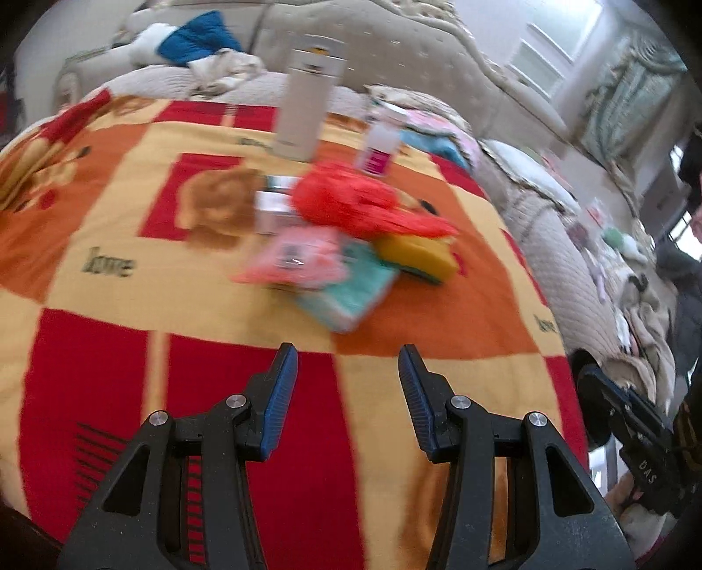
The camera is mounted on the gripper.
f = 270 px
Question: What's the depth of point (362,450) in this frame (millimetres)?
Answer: 155 millimetres

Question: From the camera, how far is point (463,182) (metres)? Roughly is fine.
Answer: 0.50 metres

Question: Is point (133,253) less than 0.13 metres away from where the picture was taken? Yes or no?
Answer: No

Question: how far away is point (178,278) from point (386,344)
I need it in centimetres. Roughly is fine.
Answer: 18 centimetres

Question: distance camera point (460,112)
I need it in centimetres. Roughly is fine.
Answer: 127 centimetres

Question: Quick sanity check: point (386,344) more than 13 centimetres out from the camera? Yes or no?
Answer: Yes

